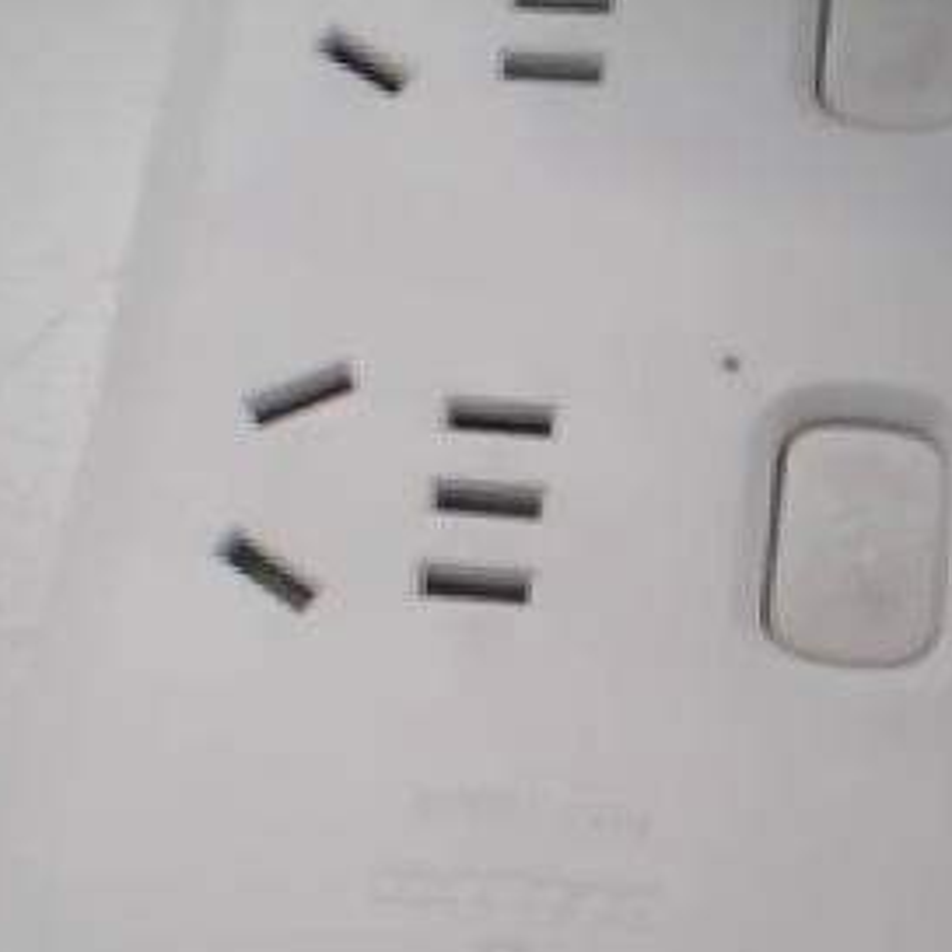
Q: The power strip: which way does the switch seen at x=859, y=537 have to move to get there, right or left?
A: left
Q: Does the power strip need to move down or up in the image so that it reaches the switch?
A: up
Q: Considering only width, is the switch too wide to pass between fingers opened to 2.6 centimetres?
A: no
